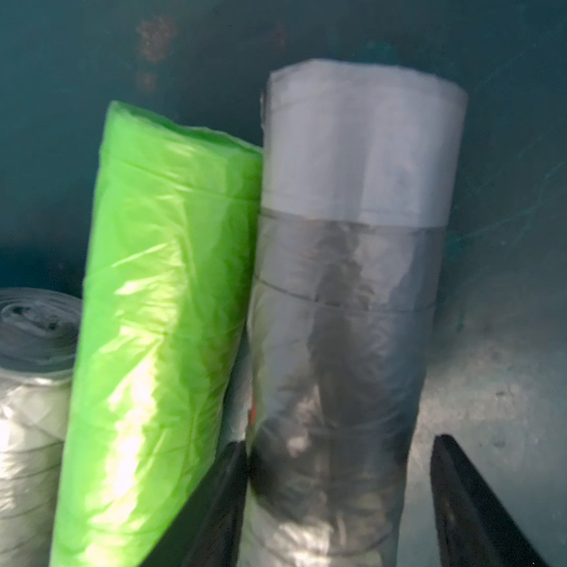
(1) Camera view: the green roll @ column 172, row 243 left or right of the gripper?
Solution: Left
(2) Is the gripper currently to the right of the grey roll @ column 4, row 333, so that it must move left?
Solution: Yes
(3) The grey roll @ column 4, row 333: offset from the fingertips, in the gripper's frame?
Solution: 0.101 m left; 0.022 m up; 0.025 m forward
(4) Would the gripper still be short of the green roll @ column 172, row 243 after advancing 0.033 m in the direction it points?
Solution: No
